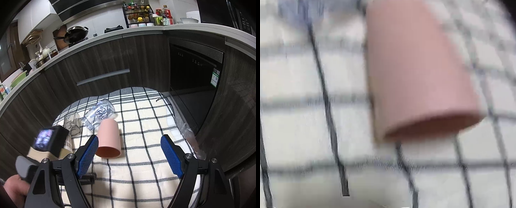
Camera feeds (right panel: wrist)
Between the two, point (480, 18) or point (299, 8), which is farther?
point (480, 18)

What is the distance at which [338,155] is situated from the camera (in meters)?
0.150

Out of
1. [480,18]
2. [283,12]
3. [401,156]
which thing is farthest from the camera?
[480,18]

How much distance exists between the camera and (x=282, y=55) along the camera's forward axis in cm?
16.7

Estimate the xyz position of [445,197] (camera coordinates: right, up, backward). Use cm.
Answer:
(5.0, -7.3, -16.4)

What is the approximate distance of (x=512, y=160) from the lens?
0.201 m

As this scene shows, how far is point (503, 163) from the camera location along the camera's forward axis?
195 millimetres

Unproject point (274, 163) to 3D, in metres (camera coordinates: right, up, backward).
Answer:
(-0.080, -0.040, -0.134)

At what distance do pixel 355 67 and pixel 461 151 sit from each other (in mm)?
115

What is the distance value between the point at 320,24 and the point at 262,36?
54 mm

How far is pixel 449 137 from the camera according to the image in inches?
7.24

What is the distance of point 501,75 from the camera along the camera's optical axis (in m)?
0.238

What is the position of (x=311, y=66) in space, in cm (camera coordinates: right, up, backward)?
(-6.1, 3.3, -17.0)

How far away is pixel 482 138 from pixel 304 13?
0.674ft

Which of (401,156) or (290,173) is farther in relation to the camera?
(401,156)

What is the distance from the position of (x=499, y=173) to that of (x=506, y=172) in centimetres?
1.1

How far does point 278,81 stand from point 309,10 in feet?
0.274

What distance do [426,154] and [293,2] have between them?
0.188 meters

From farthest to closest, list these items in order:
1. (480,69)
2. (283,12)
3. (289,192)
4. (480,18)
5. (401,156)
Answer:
(480,18) → (480,69) → (283,12) → (401,156) → (289,192)

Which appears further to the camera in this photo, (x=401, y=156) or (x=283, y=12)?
(x=283, y=12)

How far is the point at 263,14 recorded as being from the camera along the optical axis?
17.8cm

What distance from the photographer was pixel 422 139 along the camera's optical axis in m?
0.171

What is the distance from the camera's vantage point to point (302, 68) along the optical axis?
16.7 cm
